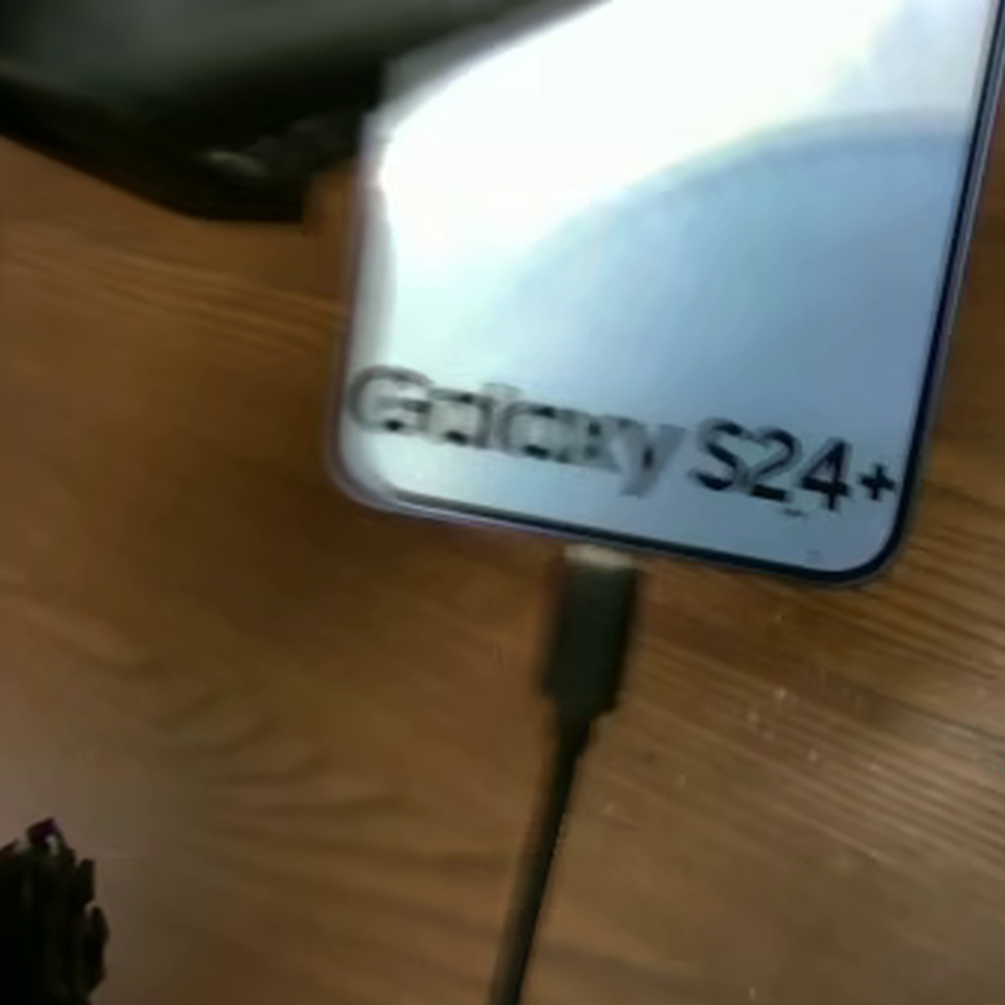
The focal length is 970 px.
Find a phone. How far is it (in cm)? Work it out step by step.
Location: (671, 174)
Edge pixels: (364, 198), (954, 297)
Size in the image = sqrt((954 - 364)^2 + (297 - 198)^2) = 598 px
Real size ≈ 7.3 cm
Distance = focal length * real size / size in the image = 970 * 7.3 / 598 = 11.8 cm
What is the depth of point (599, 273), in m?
0.118
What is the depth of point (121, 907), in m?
0.361
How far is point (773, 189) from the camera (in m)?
0.114
